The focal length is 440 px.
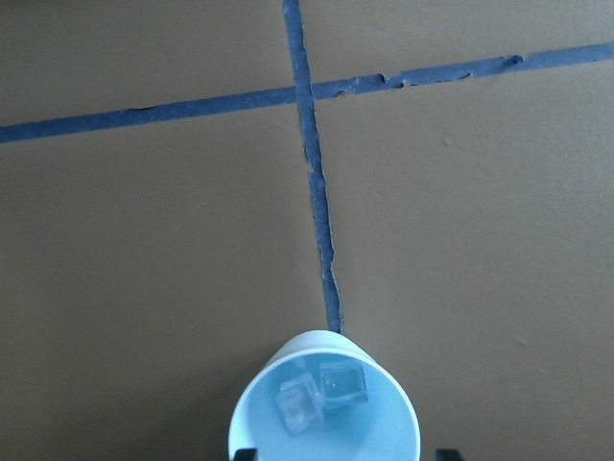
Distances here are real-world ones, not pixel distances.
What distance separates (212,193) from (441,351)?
0.17 metres

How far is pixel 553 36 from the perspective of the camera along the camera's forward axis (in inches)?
10.40

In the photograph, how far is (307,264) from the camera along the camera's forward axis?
0.26 metres

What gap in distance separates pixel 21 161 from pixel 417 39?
0.806 feet

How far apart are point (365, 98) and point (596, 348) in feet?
0.66

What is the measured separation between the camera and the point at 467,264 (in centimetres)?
26.3

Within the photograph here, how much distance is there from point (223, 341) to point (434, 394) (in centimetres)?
12.8

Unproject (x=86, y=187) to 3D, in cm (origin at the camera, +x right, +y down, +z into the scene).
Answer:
(-13.1, -2.4, 26.2)

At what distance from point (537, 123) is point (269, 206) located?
0.549ft

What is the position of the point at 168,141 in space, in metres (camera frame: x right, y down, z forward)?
(-0.083, -0.052, 0.262)

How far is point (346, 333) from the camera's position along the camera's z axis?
0.859ft

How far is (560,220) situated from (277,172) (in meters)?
0.17

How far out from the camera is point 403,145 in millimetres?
263

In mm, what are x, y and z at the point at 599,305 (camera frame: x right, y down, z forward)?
(173, 46, 263)

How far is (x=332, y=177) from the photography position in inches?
10.34

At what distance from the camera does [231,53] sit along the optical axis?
0.862 feet

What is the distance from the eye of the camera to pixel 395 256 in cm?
26.2

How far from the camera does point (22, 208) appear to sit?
261 mm
